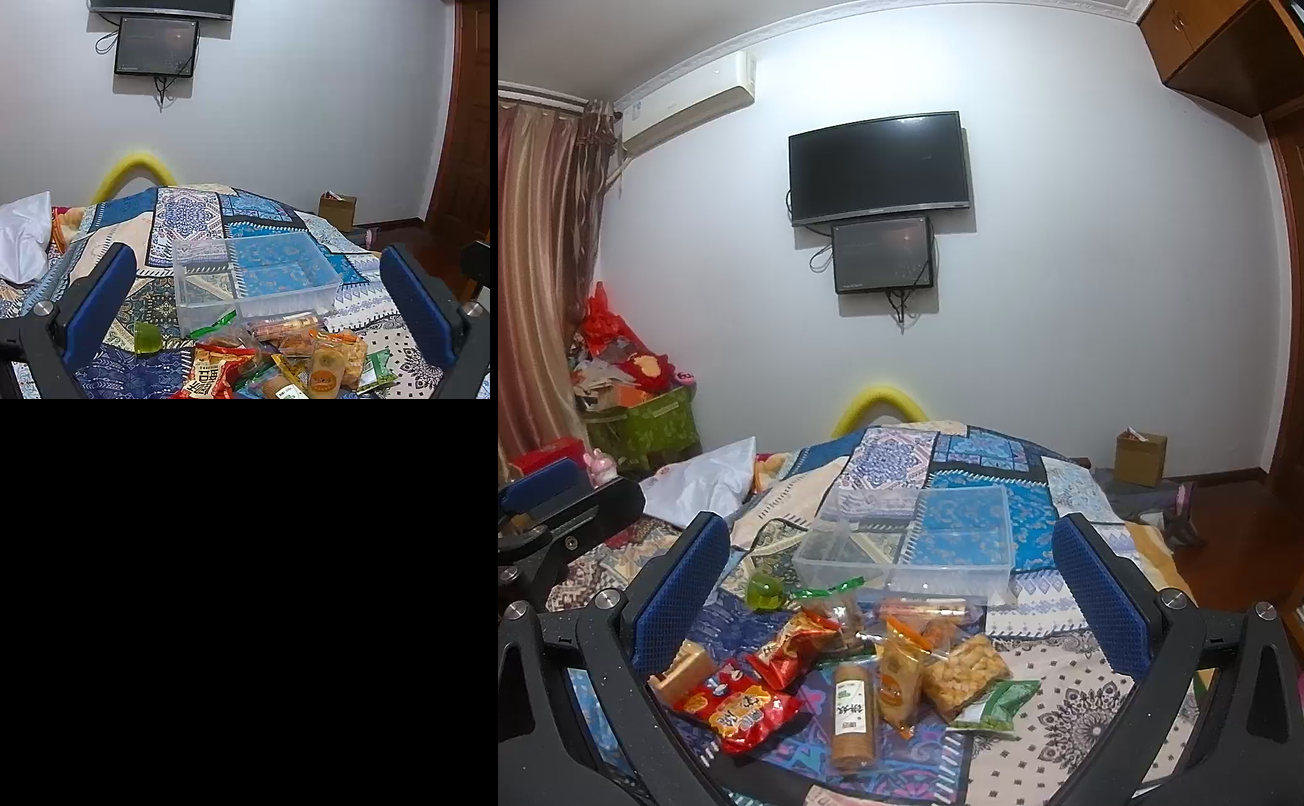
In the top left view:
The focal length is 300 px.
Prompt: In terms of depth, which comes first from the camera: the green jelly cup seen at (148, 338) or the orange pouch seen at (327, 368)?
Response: orange pouch

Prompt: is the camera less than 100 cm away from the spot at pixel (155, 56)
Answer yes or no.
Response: no

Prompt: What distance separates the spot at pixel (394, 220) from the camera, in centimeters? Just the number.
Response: 212.7

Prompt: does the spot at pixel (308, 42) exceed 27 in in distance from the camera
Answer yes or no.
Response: yes

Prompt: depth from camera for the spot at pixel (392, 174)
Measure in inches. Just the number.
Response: 76.9

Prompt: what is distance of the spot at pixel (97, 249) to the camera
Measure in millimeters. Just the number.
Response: 579

